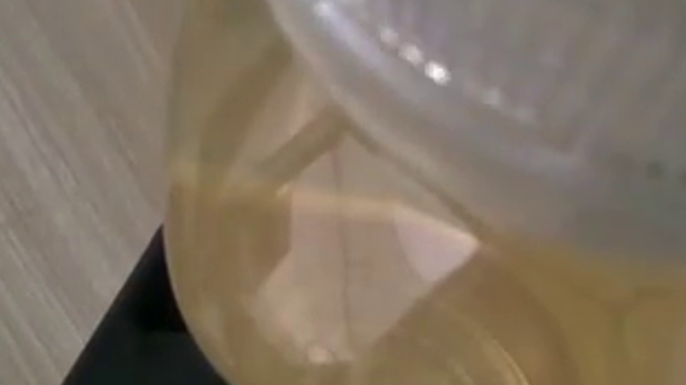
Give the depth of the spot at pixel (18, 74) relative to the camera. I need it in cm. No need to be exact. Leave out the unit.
35
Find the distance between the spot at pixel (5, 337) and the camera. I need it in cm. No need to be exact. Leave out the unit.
32
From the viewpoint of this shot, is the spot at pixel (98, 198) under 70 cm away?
yes
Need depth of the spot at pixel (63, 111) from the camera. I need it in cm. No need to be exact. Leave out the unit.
36
